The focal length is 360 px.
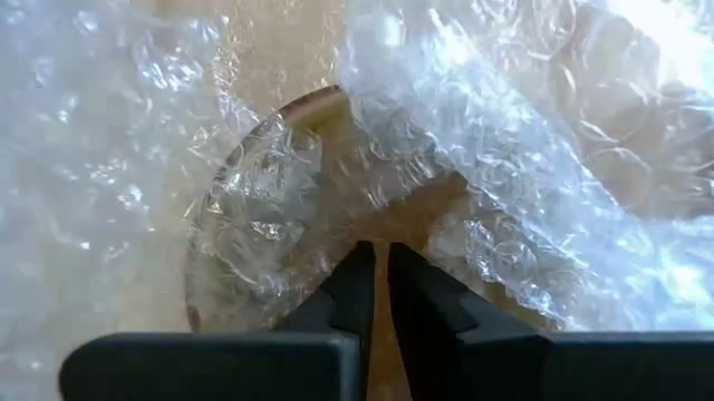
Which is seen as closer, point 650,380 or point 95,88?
point 650,380

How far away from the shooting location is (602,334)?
0.037 meters

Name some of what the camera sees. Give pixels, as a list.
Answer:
- mug (302,124)

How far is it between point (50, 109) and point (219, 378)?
0.476ft

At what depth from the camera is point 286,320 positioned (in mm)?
62

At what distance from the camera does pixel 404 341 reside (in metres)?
0.086

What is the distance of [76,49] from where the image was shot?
0.434 feet

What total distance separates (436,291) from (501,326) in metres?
0.016

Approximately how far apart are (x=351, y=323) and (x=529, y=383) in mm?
30

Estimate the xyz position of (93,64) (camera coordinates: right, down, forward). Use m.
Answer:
(-0.098, -0.051, 0.132)

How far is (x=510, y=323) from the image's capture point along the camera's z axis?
61mm

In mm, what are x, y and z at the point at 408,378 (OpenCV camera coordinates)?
(12, 41, 84)

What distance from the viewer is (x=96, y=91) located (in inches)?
5.17

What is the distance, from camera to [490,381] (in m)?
0.046

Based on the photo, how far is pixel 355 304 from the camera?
67 mm

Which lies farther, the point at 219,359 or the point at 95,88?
the point at 95,88
